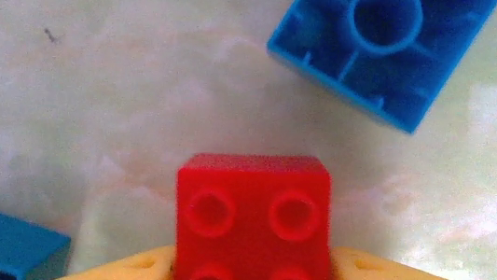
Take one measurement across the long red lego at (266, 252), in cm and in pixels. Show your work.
Physical size ≈ 3.0 cm
Opposite edges: (177, 252), (328, 252)
Size in the image = 328 − 177 = 151 px
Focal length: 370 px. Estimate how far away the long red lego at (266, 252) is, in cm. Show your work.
Depth = focal length × physical size ÷ size in the image = 370 × 3.0 ÷ 151 = 7.4 cm
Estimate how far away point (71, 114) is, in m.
0.094
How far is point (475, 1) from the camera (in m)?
0.068
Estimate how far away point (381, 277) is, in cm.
7.2
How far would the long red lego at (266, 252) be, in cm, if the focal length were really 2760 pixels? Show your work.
Depth = focal length × physical size ÷ size in the image = 2760 × 3.0 ÷ 151 = 54.8 cm
